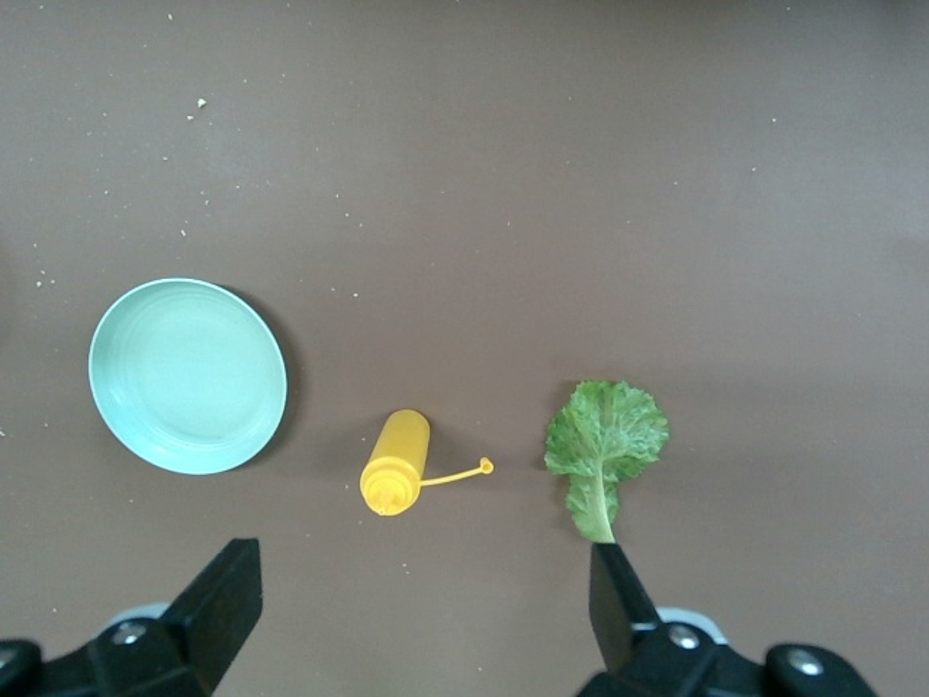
The gap from the gripper tips to the yellow squeeze bottle at (392, 478) is around 0.268 meters.
The horizontal offset in the image from the tool tip to the lettuce leaf at (607, 434) is 0.153 meters to the right.
